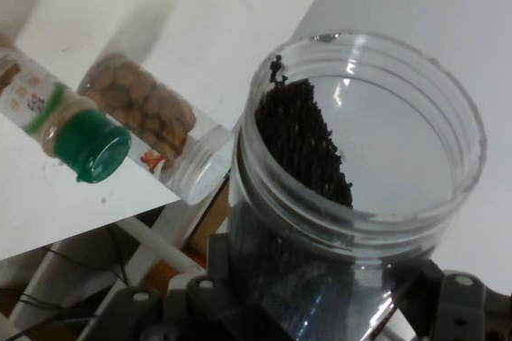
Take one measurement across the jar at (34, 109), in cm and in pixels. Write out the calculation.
Actual size ≈ 3.3 cm
Edge pixels: (20, 127), (59, 81)
Size in pixels = √((59 − 20)² + (127 − 81)²) = 60 px
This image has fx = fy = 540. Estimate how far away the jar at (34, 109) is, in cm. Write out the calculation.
Distance = focal length × actual size / size in pixels = 540 × 3.3 / 60 = 29.7 cm
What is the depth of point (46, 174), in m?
0.456
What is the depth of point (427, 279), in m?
0.155
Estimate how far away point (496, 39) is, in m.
0.753
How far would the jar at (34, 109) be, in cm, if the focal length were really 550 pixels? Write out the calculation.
Distance = focal length × actual size / size in pixels = 550 × 3.3 / 60 = 30.2 cm
